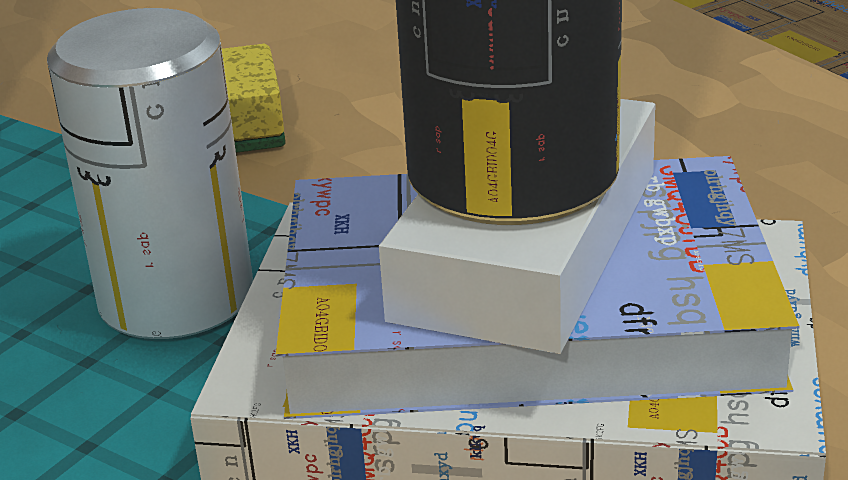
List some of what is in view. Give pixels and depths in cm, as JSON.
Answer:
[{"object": "book", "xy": [628, 342], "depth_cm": 49.6}]

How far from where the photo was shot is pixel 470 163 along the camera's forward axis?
1.578 feet

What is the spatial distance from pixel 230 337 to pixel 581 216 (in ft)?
0.471

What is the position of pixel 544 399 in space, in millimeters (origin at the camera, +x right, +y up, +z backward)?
(41, -55, -508)

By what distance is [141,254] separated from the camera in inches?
22.83

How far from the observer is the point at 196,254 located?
1.921 feet

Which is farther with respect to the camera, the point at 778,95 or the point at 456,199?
the point at 778,95

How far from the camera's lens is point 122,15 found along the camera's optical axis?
58.7 cm

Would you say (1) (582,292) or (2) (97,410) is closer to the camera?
(1) (582,292)

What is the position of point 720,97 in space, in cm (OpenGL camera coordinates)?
(15.4, 7.4, -77.1)

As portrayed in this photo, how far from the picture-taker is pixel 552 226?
0.492 metres

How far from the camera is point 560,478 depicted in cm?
50.1

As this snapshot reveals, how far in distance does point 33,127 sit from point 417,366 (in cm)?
36.1

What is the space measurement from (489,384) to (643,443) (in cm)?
5.5

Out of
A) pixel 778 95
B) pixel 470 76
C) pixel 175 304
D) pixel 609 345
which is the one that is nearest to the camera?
pixel 470 76

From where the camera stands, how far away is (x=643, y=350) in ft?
1.633

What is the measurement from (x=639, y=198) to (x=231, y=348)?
0.164 m

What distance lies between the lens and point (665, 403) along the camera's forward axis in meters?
0.505
